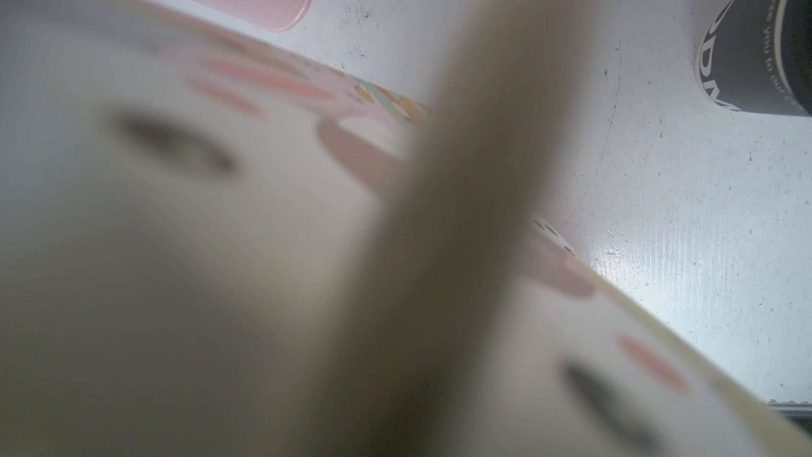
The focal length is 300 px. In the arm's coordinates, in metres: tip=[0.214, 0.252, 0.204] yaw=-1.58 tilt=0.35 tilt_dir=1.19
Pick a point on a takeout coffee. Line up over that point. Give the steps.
Takeout coffee: pixel (767, 47)
Where the gripper would land: (501, 240)
Gap right in the image ≈ 0.108 m
Gap up in the image ≈ 0.112 m
Image right, in the arm's axes = (cos(yaw), sin(yaw)) = (cos(-1.58), sin(-1.58)) = (-0.009, -1.000)
Image up, in the arm's axes = (-sin(yaw), cos(yaw)) = (1.000, -0.009)
Move = gap right · image right + gap up · image up = 0.108 · (-0.009, -1.000) + 0.112 · (1.000, -0.009) = (0.111, -0.109) m
New position = tip + move = (0.214, 0.252) + (0.111, -0.109) = (0.325, 0.143) m
Distance to move = √(0.111² + (-0.109)²) = 0.156 m
Lined up to begin with (within 0.02 m)? 0.156 ≥ 0.02, so no
